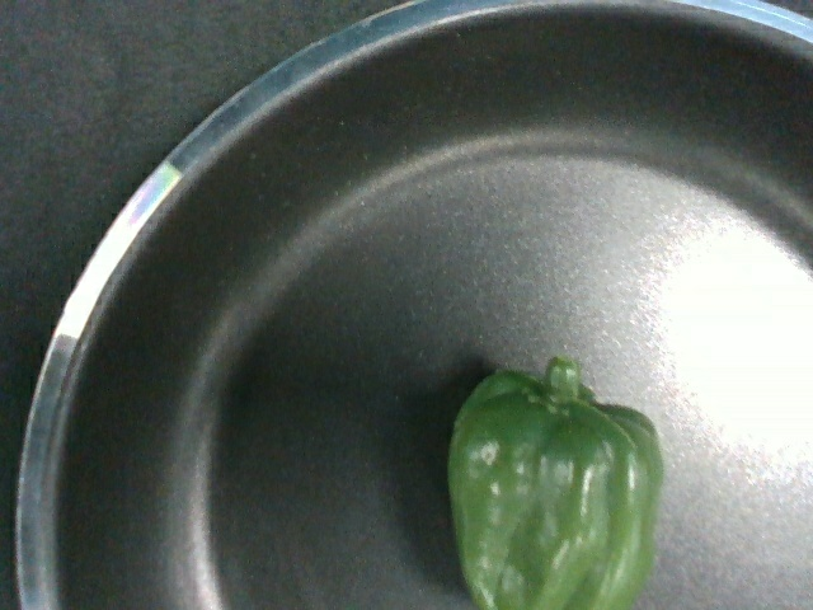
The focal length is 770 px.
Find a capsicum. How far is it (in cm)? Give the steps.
Pixel: (557, 470)
Edge pixels: (449, 483), (661, 483)
Size in the image = 661 - 449 = 212 px
Actual size: about 4.4 cm
Depth = focal length * actual size / size in the image = 770 * 4.4 / 212 = 16.0 cm
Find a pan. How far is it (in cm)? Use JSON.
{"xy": [473, 187], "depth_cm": 19.7}
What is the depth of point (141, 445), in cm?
18.7
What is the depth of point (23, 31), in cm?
20.3
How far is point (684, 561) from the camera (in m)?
0.20
